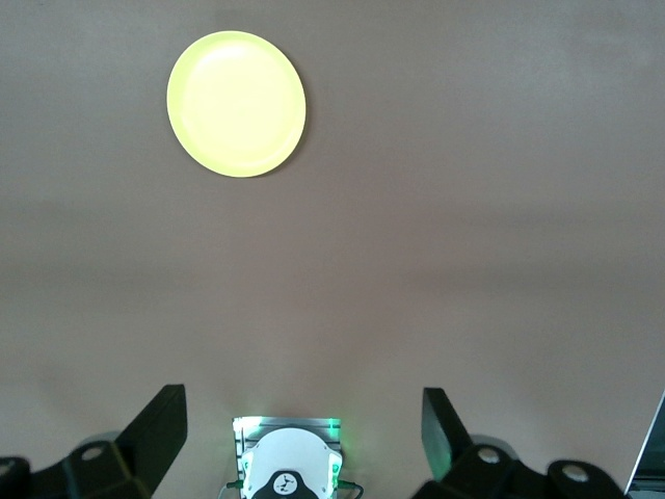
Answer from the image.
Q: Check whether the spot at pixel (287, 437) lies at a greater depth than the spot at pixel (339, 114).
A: Yep
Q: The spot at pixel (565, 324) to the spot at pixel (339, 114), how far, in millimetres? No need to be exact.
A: 503
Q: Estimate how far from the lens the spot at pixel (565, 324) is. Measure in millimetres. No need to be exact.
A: 665
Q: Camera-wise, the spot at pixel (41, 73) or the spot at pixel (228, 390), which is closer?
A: spot at pixel (41, 73)
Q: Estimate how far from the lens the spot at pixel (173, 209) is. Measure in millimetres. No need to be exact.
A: 603
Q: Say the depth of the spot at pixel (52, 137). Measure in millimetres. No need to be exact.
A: 569
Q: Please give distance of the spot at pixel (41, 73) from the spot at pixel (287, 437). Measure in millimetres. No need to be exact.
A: 673
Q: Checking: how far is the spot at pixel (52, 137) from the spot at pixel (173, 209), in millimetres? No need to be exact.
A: 191
